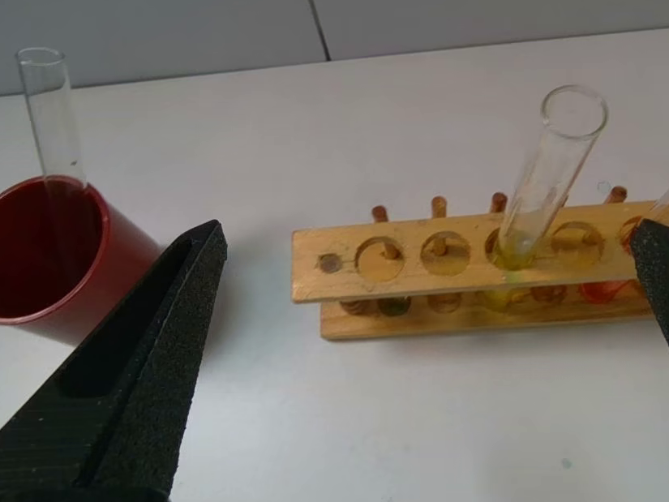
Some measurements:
Between the point at x=351, y=57 and the dark-red opaque cup at pixel x=28, y=252, the one closer to the camera is the dark-red opaque cup at pixel x=28, y=252.
Looking at the long wooden rack at pixel x=443, y=290 and the point at x=330, y=138, the one further back is the point at x=330, y=138.
Straight-line distance, the dark-red opaque cup at pixel x=28, y=252 to the point at x=330, y=138: 7.9 inches.
Seen from the camera, the point at x=62, y=386 lies at a depth of 3.2 inches.
The scene depth at the point at x=23, y=428 is 3.0 inches.
The range from the camera to the point at x=390, y=267 is 9.6 inches.
Between the point at x=75, y=213 and the point at x=25, y=19, the one that lies farther from the camera is the point at x=25, y=19.
